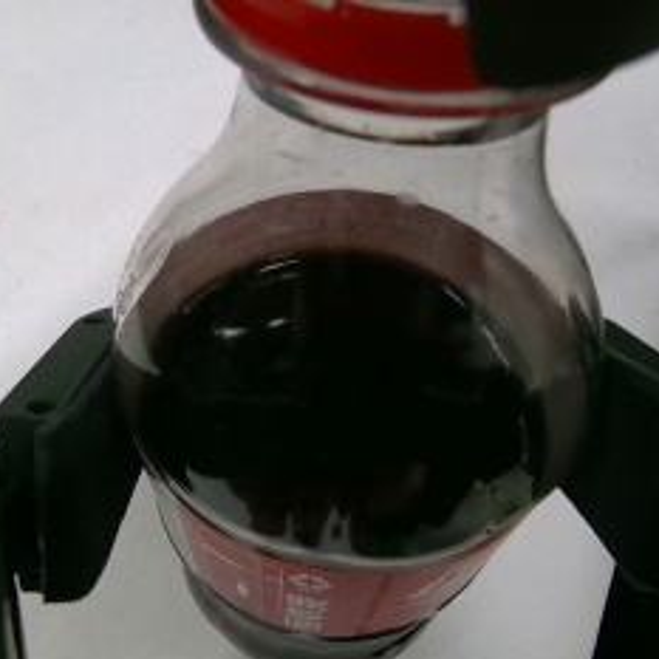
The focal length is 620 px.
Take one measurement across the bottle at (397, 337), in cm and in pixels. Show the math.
Real size ≈ 6.4 cm
Edges: (117, 337), (598, 337)
Apparent size = 598 - 117 = 481 px
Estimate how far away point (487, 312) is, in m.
0.07
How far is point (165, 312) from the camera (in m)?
0.07
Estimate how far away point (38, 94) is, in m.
0.32
